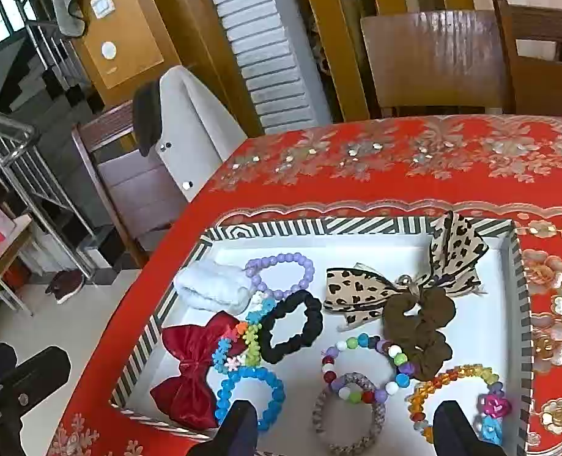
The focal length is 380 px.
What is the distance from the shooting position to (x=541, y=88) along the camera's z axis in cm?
70.2

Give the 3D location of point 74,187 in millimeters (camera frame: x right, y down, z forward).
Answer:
(-1255, -308, 2054)

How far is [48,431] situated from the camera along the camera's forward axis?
133.5 cm

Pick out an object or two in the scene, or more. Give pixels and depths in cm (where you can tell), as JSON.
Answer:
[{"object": "grey woven ring", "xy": [350, 421]}, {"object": "leopard bow", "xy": [453, 253], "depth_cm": 28.2}, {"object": "white scrunchie", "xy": [214, 286], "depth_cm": 35.7}, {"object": "black scrunchie", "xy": [292, 335], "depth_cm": 31.7}, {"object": "red bow", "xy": [189, 369], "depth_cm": 30.3}, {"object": "striped-rim white tray", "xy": [523, 308], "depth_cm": 22.9}]

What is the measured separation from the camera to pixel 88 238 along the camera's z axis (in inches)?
86.63

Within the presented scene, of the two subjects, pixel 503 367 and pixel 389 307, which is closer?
pixel 503 367

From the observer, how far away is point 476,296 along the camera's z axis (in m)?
0.28

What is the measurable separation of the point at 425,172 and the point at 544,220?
0.16 m

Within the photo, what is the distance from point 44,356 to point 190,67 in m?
1.10

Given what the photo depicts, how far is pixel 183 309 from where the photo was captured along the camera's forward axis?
38.9cm

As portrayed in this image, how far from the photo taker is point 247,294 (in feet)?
1.16

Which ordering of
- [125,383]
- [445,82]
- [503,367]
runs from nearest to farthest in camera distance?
1. [503,367]
2. [125,383]
3. [445,82]

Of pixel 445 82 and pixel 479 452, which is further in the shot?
pixel 445 82

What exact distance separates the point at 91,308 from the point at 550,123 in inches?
85.53

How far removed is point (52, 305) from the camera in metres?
2.16

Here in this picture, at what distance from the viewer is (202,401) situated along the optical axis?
11.00 inches

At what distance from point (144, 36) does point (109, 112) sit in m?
0.29

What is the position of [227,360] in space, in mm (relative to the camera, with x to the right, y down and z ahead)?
(-47, 110, 302)
